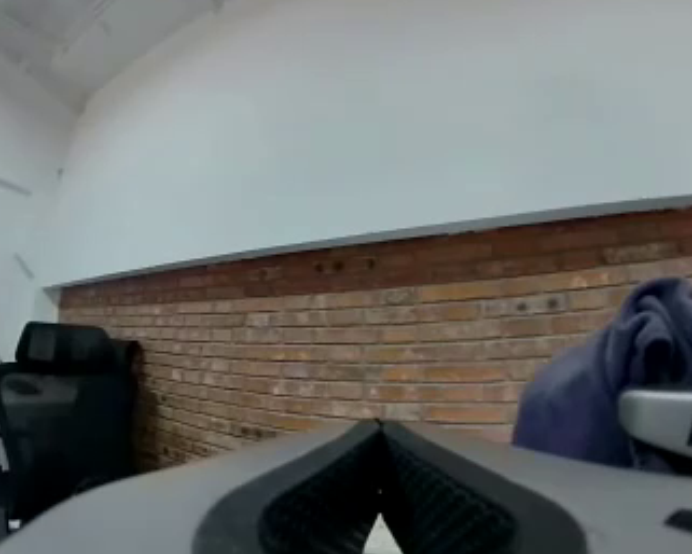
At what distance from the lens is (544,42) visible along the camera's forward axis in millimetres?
765

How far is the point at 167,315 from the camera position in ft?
4.82

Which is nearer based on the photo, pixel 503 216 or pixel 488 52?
pixel 503 216

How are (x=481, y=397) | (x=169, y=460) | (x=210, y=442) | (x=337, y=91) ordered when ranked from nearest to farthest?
1. (x=481, y=397)
2. (x=337, y=91)
3. (x=210, y=442)
4. (x=169, y=460)

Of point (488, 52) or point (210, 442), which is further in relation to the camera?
point (210, 442)

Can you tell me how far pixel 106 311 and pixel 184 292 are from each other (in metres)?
0.78

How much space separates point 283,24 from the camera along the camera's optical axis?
50.90 inches

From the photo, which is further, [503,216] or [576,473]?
[503,216]

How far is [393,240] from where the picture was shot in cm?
103.0

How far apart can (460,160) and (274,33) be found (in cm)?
116.1

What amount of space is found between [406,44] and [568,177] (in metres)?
0.73

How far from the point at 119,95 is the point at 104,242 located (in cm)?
125.6

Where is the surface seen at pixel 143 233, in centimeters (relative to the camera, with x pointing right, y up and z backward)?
(-95.7, 19.4, -141.8)

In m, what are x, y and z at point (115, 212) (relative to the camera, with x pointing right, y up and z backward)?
(-1.274, 0.340, -1.599)

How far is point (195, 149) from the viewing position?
4.458 feet

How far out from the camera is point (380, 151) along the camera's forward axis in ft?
3.09

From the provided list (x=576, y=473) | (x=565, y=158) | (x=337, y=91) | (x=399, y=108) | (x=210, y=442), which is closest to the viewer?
(x=576, y=473)

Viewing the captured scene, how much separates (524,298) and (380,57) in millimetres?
950

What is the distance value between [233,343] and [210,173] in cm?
69.6

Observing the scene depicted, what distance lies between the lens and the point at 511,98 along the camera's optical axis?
789mm

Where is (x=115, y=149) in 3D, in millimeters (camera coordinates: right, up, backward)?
(-1481, 784, -1781)

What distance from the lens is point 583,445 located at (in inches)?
5.33

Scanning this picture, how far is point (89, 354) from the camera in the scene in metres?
1.06
